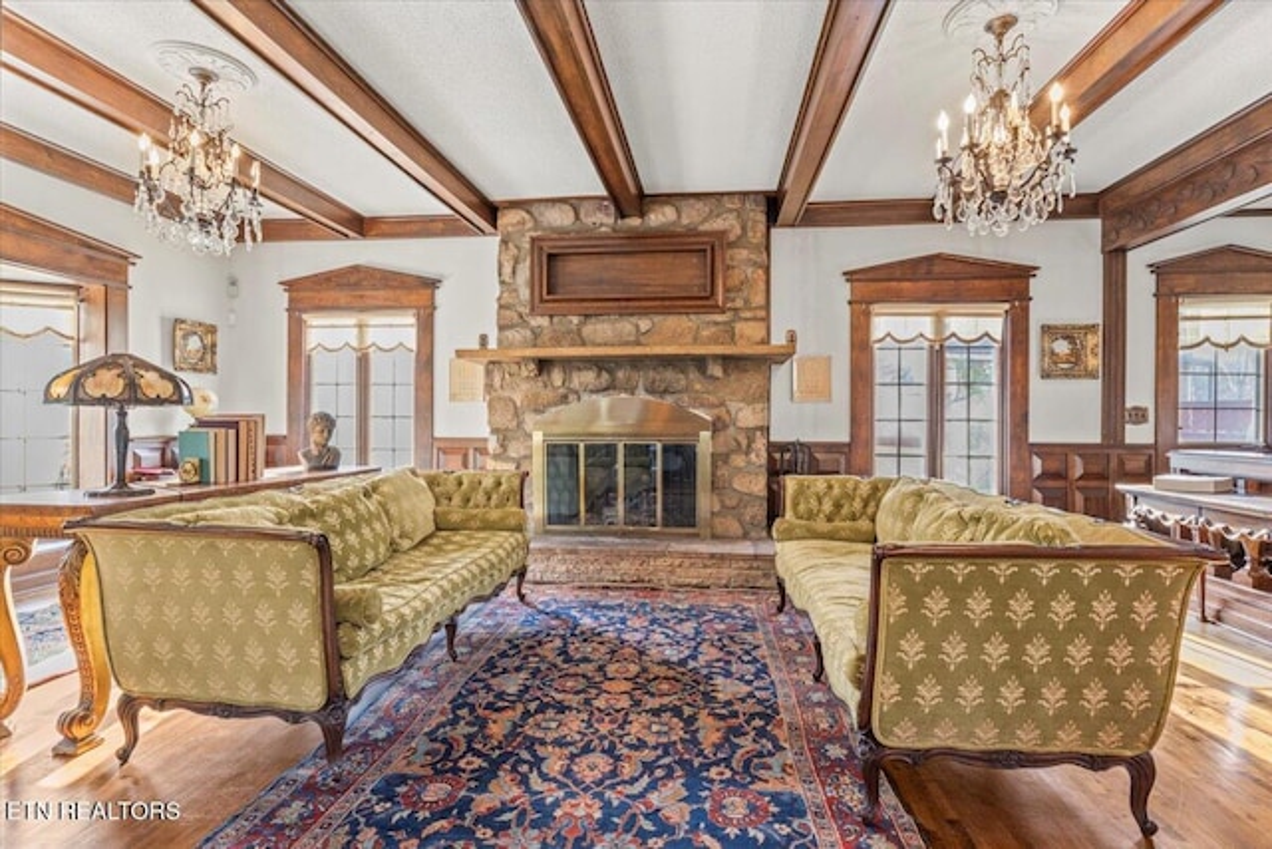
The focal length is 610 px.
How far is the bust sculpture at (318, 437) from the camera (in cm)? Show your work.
Edges: (320, 411), (320, 470)
Physical span ~ 34.4 cm
Span in the image = 470 - 411 = 59 px
Depth = focal length * physical span / span in the image = 610 * 34.4 / 59 = 355.7 cm
